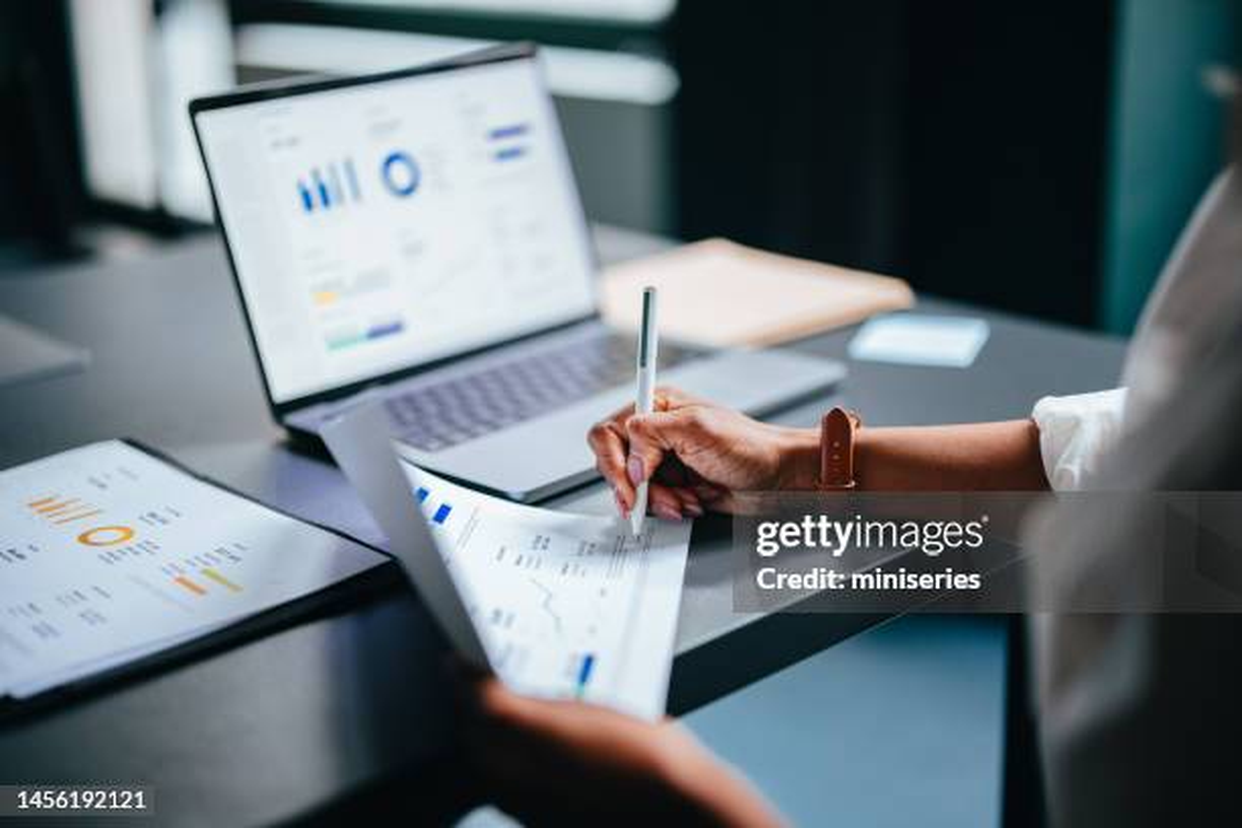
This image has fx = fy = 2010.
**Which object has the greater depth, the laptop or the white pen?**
the laptop

